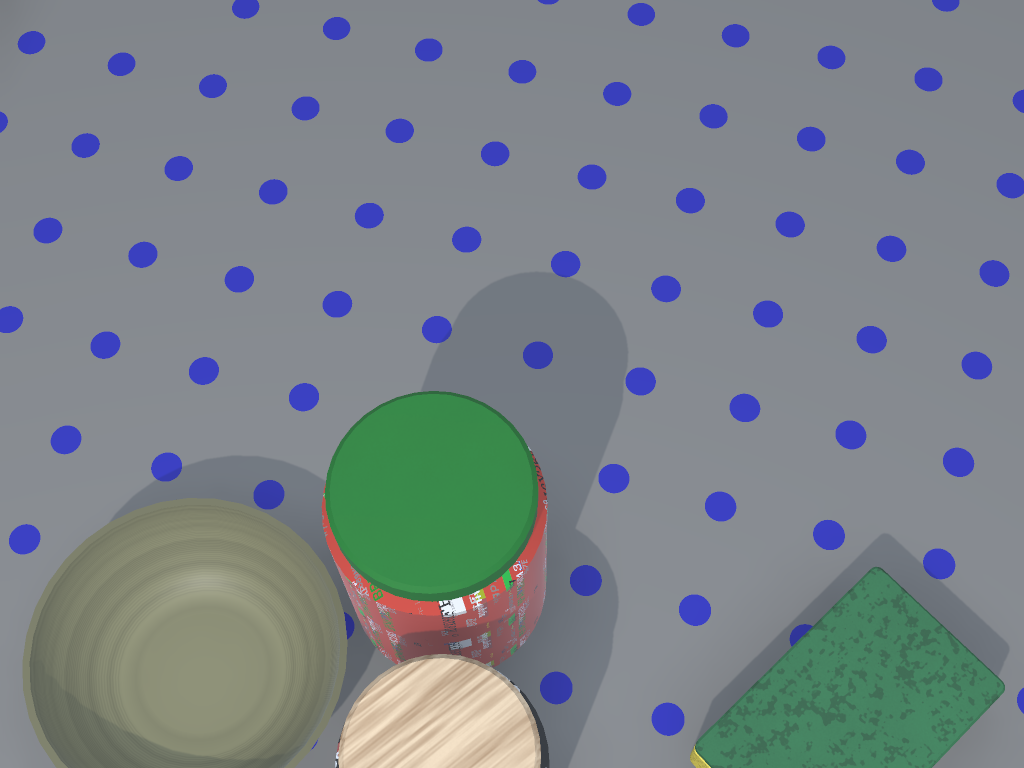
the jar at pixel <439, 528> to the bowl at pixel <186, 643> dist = 176 millimetres.
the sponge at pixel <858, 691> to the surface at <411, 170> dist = 329 millimetres.
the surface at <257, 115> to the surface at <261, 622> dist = 261 millimetres.
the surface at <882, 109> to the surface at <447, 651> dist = 360 millimetres.
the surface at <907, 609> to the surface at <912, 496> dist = 69 millimetres.
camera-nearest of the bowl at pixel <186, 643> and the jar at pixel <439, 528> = The jar.
